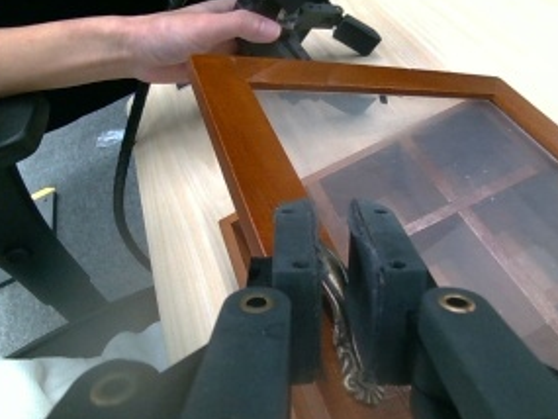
Is the small ornate metal handle at <345, 359> more than 6 in from where the picture was taken? -> No.
Pixel <416, 365> or pixel <545, 53>: which one is nearer the camera? -> Pixel <416, 365>.
Between pixel <271, 83> and the small ornate metal handle at <345, 359>, how far is it? -> Approximately 6.9 in.
between pixel <557, 235> and pixel <339, 351> which is further from camera -> Pixel <557, 235>.
Distance of pixel <521, 269> from the lens? -> Approximately 7.4 in.
Could you work out the distance between pixel <545, 53> and pixel <557, 235>? -> Approximately 8.5 in.
Pick the nearer of pixel <271, 83> and pixel <394, 351>. -> Pixel <394, 351>.
From pixel <416, 365>, how far is pixel <521, 269>? -> Approximately 5.4 in.
